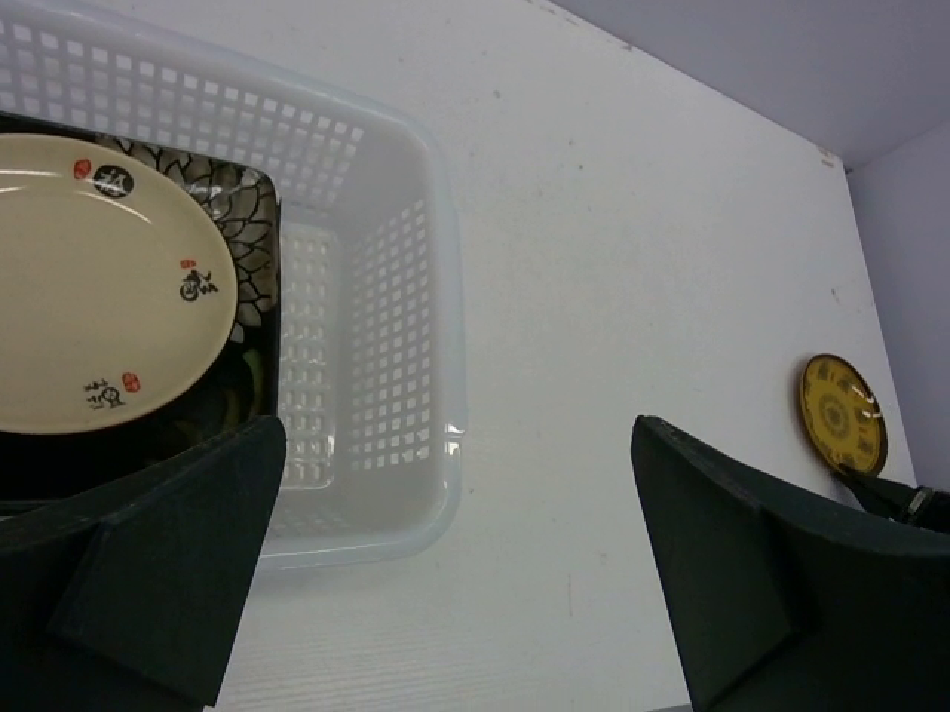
Prompt: If this photo were rotated 180 degrees, would the black floral square plate at column 256, row 245 end up right of centre? Return JSON.
Response: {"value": "yes"}

Prompt: If a printed copy of the photo were rotated by 180 degrees twice, where would the black floral square plate at column 256, row 245 be, right or left? Return JSON.
Response: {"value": "left"}

Prompt: Would someone who claims the cream plate at column 104, row 284 lies right of the image centre be mistaken? Return JSON.
Response: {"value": "yes"}

